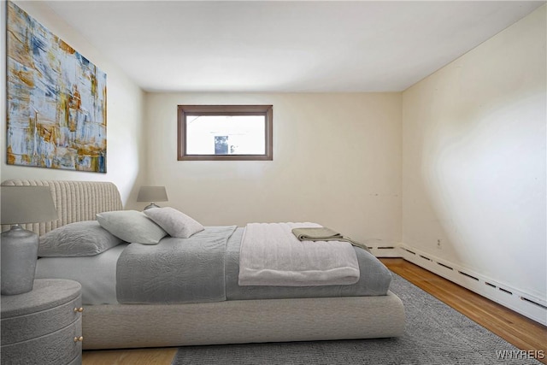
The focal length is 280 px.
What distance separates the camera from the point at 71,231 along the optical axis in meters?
1.95

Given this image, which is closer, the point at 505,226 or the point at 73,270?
the point at 73,270

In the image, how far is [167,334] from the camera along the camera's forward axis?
1.83 m

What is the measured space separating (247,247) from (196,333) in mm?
636

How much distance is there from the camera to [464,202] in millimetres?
3139

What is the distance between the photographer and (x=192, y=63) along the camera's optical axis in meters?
3.29

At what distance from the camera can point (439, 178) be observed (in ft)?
11.7

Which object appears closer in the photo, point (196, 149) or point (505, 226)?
point (505, 226)

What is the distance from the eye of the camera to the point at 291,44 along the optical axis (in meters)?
2.86

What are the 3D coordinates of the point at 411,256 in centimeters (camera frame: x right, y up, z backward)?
(202, -108, -416)

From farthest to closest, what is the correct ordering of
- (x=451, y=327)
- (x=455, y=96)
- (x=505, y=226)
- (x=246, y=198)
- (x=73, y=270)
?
(x=246, y=198) → (x=455, y=96) → (x=505, y=226) → (x=451, y=327) → (x=73, y=270)

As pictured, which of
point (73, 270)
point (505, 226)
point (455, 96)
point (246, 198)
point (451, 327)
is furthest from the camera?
point (246, 198)

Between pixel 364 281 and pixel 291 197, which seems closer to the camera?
pixel 364 281

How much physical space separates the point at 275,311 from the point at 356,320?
21.5 inches

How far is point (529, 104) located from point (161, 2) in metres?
3.12

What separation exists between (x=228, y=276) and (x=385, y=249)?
3.33 meters

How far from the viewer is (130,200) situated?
3820 mm

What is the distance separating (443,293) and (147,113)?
4520 mm

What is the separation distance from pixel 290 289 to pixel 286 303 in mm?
94

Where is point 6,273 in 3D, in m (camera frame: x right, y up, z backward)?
(-1.30, -0.45, -1.38)

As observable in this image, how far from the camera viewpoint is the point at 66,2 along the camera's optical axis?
7.27 ft

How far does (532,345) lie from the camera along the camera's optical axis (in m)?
1.93

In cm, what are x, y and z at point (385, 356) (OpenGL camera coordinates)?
(71, -109, -179)
